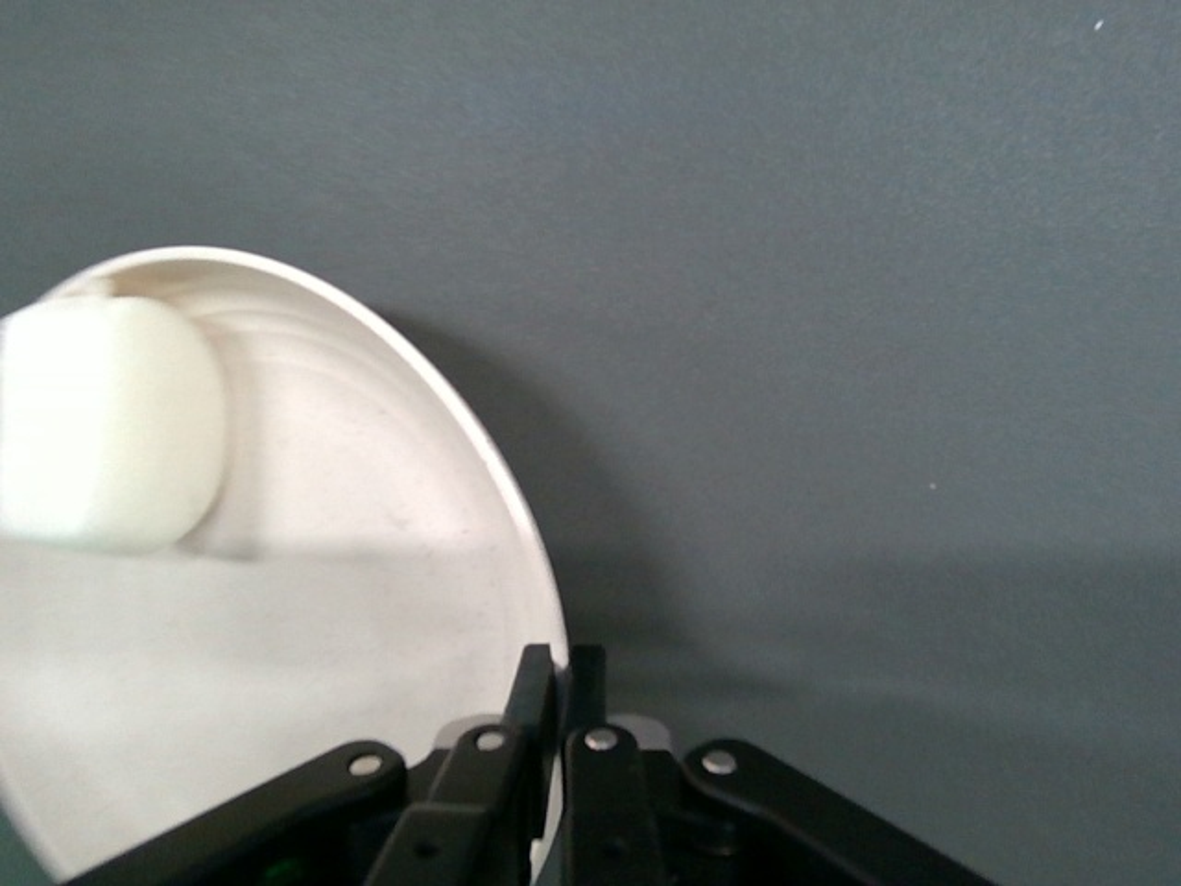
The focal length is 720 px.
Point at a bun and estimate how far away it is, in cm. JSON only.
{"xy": [102, 423], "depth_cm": 17.1}
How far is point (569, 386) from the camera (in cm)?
18.9
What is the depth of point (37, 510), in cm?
16.8
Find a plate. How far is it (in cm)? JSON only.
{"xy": [369, 610], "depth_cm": 20.1}
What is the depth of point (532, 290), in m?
0.188
